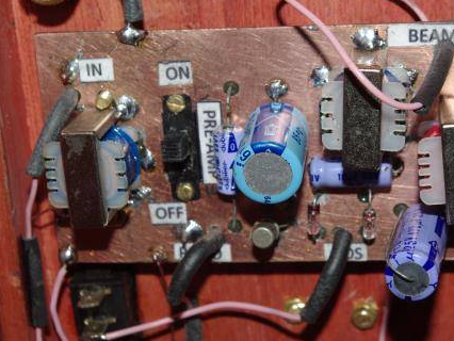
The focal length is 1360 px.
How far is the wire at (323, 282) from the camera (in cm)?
29.9
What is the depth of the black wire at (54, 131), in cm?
29.2
